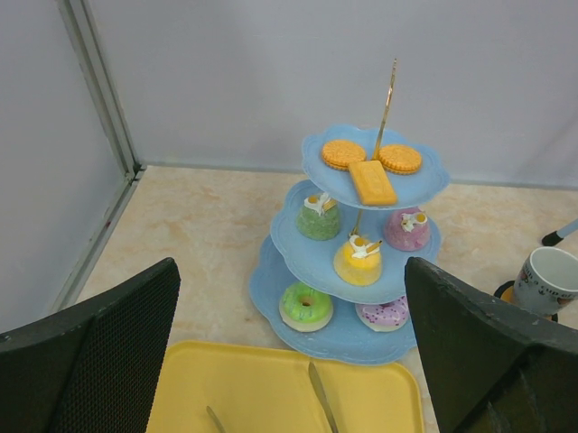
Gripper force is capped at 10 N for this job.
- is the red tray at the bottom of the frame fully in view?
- The tray is yellow, not red, and it's cut off.
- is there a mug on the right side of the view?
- Yes, a whitish one.
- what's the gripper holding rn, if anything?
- Nothing, jaws are open and empty.
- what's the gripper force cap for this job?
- 10 N
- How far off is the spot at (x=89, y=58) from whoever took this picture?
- 61.6 centimetres.
